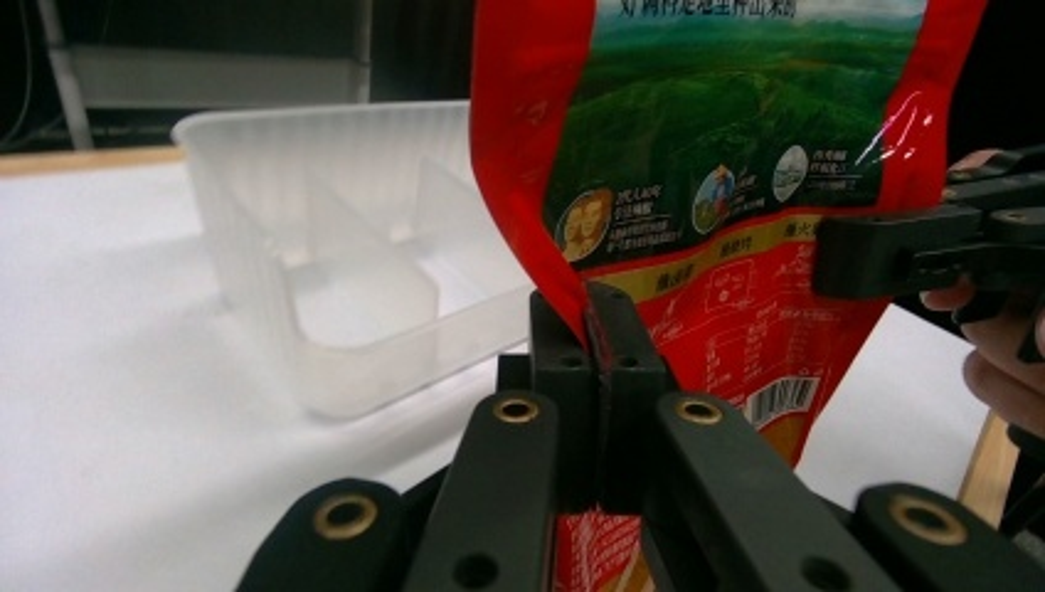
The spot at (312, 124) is 8.4 cm above the table.
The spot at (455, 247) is 1.8 cm above the table.
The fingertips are 13.3 cm off the table.
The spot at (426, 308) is 4.9 cm above the table.
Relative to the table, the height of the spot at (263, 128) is 8.4 cm.
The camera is 19.9 cm above the table.
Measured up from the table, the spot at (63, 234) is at 0.0 cm.
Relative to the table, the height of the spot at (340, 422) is 0.0 cm.
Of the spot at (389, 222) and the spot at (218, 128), the spot at (218, 128) is higher.
